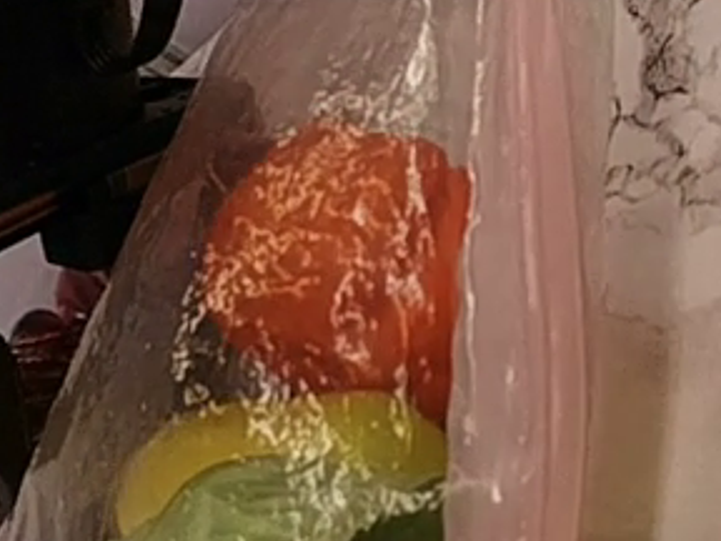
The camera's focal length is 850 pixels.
the surface at (672, 131) depth estimate	20.5 cm
the surface at (126, 78) depth estimate	18.4 cm
the surface at (692, 176) depth estimate	19.1 cm
the surface at (21, 106) depth estimate	16.6 cm
